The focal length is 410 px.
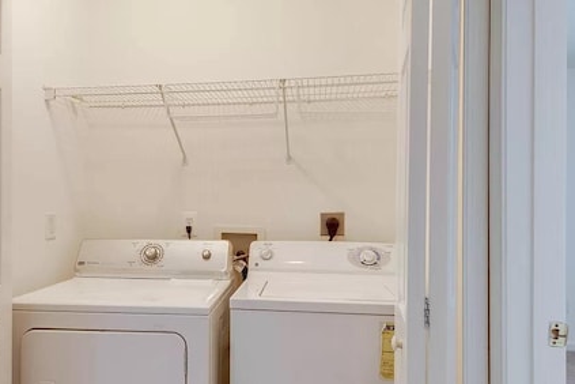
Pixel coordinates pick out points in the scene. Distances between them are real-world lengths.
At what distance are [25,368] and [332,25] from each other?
7.18ft

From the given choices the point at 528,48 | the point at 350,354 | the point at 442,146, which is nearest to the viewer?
the point at 442,146

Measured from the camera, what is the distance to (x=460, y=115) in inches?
45.4

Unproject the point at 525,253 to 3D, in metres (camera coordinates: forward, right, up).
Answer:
(1.09, 0.57, -0.15)

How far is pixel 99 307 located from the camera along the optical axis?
1.45 metres

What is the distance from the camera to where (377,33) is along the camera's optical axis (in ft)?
7.59

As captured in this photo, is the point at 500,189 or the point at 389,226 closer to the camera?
the point at 500,189

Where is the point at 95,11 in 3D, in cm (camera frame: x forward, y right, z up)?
(234, -114, 107)

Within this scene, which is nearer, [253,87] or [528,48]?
[528,48]

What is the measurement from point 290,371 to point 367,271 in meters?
0.70

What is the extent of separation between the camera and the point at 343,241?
7.34 feet

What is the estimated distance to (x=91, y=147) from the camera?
2.31 metres

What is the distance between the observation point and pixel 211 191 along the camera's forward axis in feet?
7.64

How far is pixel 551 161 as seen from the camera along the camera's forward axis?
110 centimetres

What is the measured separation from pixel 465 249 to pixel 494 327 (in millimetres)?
203

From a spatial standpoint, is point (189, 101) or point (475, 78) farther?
point (189, 101)

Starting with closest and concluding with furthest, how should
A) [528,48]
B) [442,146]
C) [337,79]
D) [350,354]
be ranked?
1. [442,146]
2. [528,48]
3. [350,354]
4. [337,79]

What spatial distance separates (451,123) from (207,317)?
3.38 ft

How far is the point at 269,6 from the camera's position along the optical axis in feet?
7.70

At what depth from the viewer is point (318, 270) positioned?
6.73 feet

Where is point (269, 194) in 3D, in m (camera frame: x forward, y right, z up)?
(2.33, -0.11, -0.01)

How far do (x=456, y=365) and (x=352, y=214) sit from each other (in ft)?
3.99

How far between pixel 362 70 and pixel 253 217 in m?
0.99
